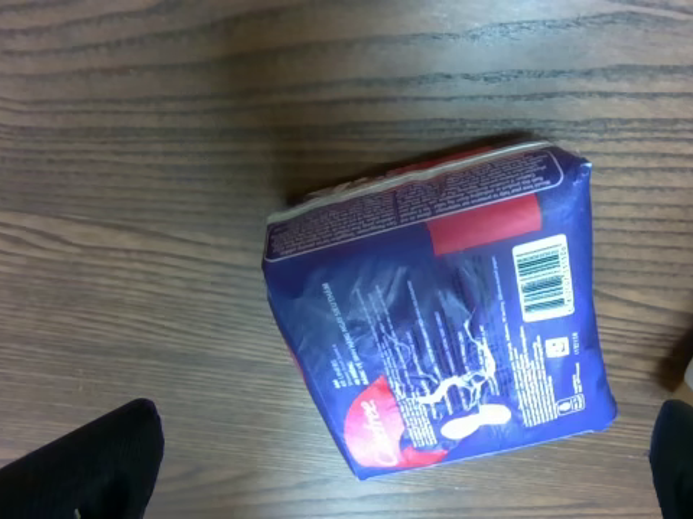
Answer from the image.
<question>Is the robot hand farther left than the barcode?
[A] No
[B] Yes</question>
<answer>B</answer>
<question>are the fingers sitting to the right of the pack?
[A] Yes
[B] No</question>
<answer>B</answer>
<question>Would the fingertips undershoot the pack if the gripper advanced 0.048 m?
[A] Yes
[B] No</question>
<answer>A</answer>
